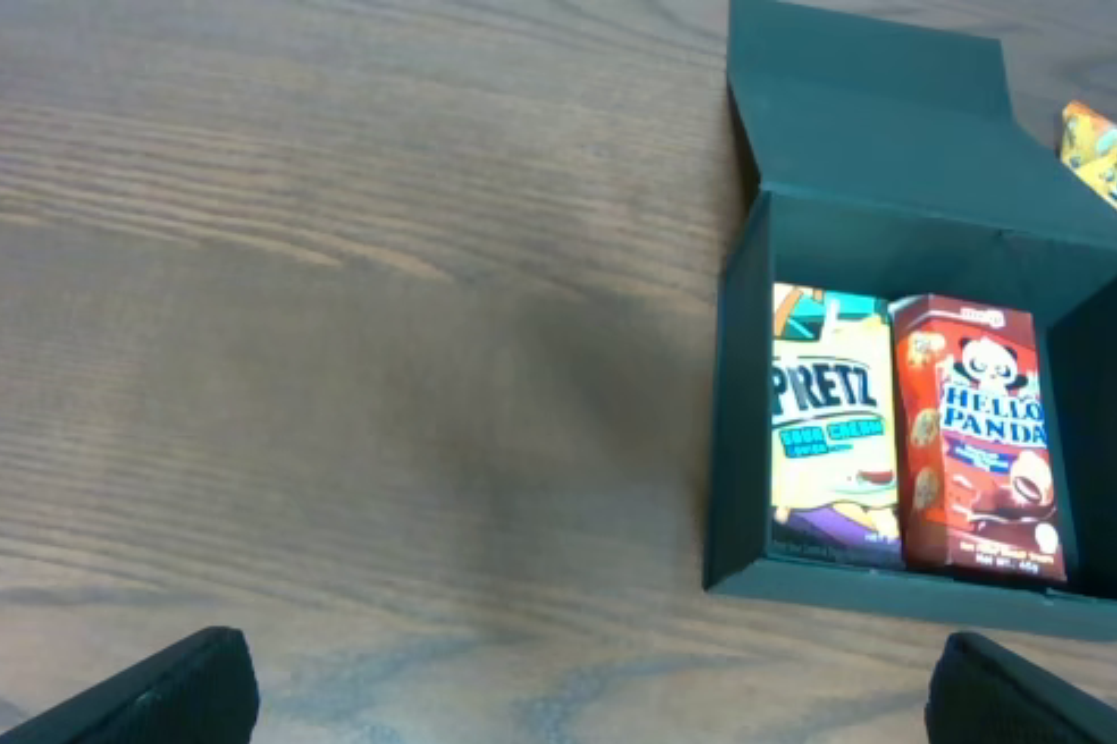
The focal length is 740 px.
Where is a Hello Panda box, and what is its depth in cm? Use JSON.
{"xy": [981, 529], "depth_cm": 32.7}
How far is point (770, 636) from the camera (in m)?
0.348
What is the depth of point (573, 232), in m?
0.425
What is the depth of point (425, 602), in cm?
33.8
